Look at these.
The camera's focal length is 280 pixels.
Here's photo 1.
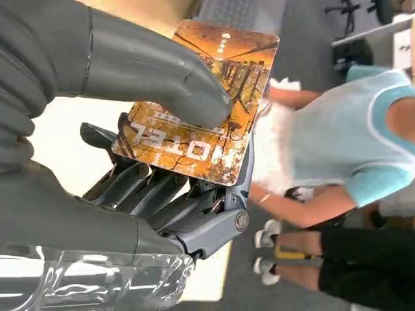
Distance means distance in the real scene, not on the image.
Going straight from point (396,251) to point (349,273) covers twenty-two centimetres.
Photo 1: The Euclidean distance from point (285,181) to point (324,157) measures eighteen centimetres.
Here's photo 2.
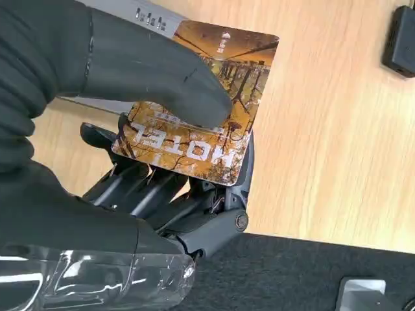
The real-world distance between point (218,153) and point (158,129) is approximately three centimetres.
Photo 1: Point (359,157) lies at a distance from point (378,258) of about fifty-six centimetres.
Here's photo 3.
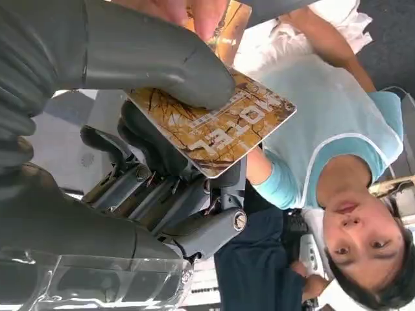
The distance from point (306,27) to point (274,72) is fifteen centimetres.
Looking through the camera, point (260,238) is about one hundred twenty-three centimetres away.
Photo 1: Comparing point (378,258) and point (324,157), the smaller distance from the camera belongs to point (324,157).
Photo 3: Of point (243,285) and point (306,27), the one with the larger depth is point (243,285).
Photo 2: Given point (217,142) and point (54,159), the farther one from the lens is point (54,159).
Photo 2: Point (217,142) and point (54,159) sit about fifteen centimetres from each other.
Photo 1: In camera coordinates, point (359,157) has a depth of eighty centimetres.
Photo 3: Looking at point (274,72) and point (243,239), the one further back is point (243,239).
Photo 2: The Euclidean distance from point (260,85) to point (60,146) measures sixteen centimetres.
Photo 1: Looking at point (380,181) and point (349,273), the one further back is point (349,273).
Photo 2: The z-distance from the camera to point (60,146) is twenty-one centimetres.
